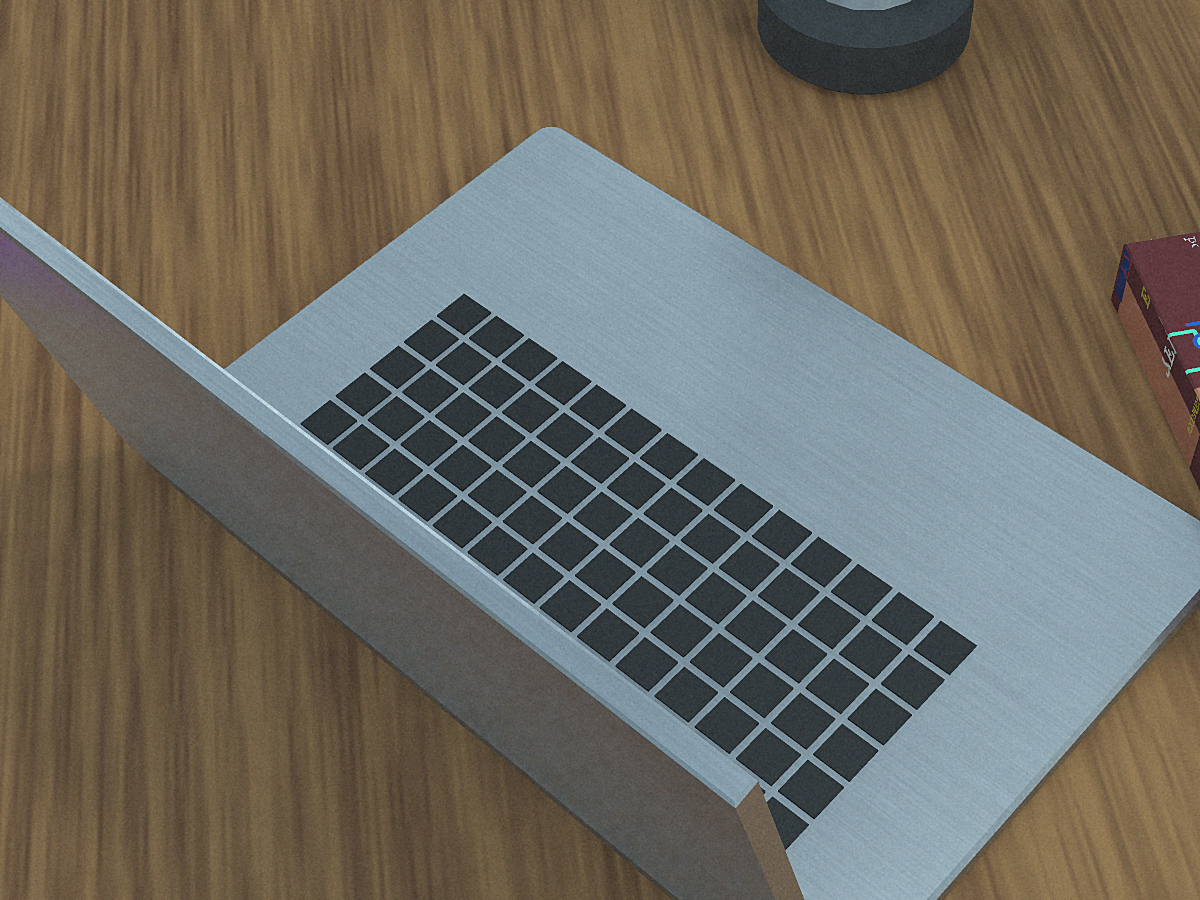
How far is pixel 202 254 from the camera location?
864 mm

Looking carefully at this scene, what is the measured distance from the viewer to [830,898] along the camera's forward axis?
2.138 ft

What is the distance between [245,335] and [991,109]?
1.152 ft

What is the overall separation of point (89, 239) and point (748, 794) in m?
0.532

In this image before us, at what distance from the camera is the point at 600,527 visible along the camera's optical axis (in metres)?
0.748

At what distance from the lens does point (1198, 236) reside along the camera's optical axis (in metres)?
0.796

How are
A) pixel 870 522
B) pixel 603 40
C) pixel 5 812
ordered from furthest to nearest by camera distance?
pixel 603 40
pixel 870 522
pixel 5 812

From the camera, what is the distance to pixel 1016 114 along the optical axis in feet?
2.937

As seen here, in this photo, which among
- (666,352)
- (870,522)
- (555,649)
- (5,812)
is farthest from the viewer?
(666,352)

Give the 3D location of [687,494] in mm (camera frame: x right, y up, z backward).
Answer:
(34, -17, -757)

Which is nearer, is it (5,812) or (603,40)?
(5,812)

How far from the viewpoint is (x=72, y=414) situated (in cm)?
81.1

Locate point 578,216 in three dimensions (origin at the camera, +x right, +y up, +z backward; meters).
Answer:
(-0.009, 0.101, -0.851)

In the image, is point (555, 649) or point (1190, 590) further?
point (1190, 590)

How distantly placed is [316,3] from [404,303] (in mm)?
220

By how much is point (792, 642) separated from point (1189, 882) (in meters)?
0.157

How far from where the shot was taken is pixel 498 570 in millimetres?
738

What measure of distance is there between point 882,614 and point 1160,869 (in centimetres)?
13.0

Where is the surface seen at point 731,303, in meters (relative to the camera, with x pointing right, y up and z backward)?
(0.054, 0.061, -0.816)

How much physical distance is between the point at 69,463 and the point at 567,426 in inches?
7.98

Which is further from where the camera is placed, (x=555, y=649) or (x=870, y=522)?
(x=870, y=522)

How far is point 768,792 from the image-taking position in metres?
0.677

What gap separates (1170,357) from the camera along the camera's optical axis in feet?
2.516
